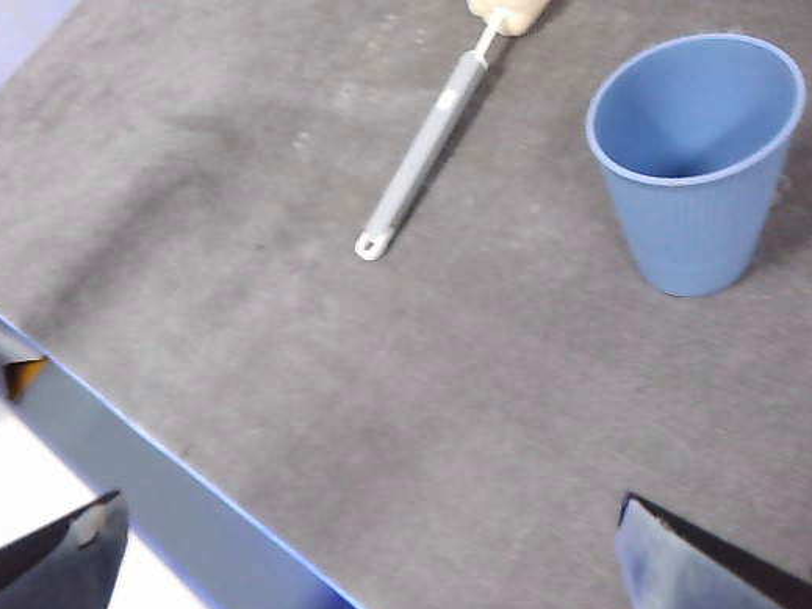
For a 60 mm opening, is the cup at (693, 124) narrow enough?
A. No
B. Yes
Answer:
A
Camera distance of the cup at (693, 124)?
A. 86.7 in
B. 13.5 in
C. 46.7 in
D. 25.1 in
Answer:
B
